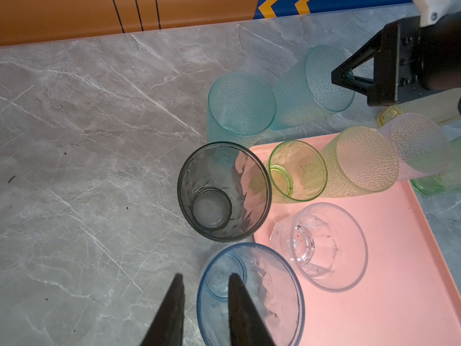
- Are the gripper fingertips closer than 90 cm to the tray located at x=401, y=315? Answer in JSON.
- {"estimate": true}
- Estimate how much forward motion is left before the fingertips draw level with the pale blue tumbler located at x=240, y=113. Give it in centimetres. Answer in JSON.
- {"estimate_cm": 17.3}
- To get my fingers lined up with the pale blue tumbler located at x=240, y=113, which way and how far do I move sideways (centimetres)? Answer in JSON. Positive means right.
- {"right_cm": 3.6}
